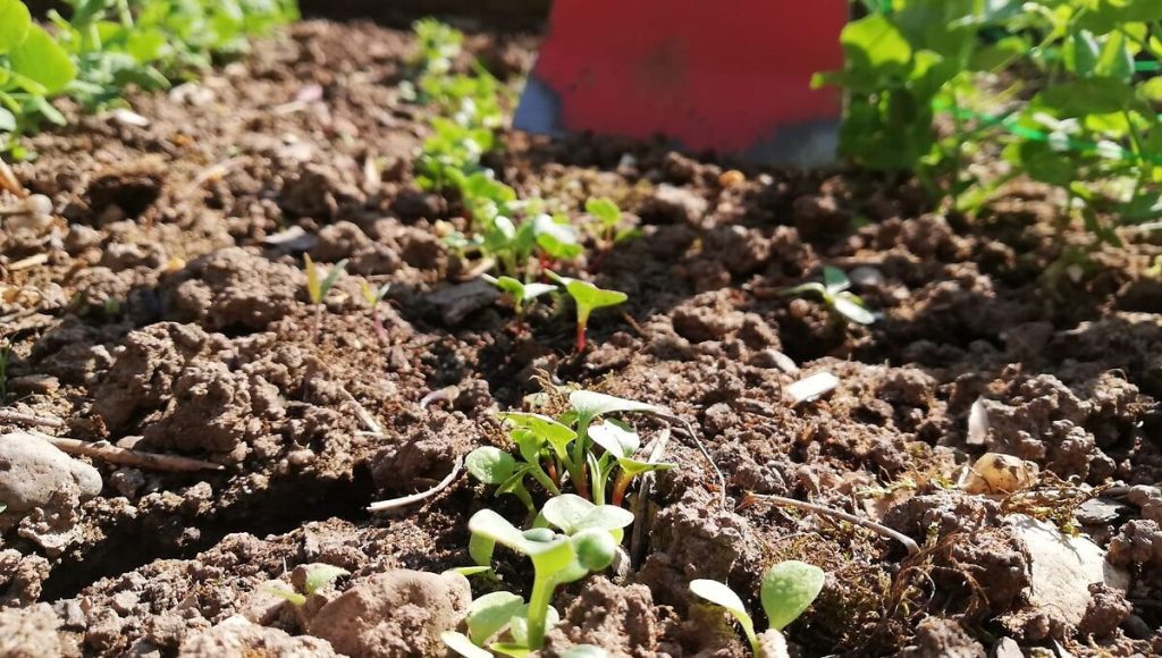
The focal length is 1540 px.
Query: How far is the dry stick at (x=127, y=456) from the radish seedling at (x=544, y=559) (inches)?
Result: 4.6
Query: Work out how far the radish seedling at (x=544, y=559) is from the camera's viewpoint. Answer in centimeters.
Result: 28.2
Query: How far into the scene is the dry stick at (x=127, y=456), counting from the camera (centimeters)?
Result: 34.9
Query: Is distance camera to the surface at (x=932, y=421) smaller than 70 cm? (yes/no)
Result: yes
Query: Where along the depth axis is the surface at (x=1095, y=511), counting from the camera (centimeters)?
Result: 34.1
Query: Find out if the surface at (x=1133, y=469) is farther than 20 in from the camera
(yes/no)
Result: no
